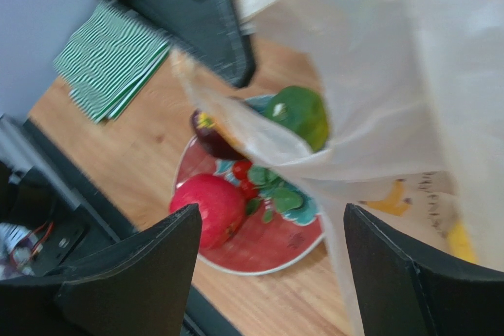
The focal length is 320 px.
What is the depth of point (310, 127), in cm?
31.3
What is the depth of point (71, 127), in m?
0.558
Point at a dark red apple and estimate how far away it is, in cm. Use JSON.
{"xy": [212, 141], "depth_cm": 33.5}
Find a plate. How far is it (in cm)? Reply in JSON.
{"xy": [267, 246], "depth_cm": 33.9}
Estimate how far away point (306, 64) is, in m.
0.425
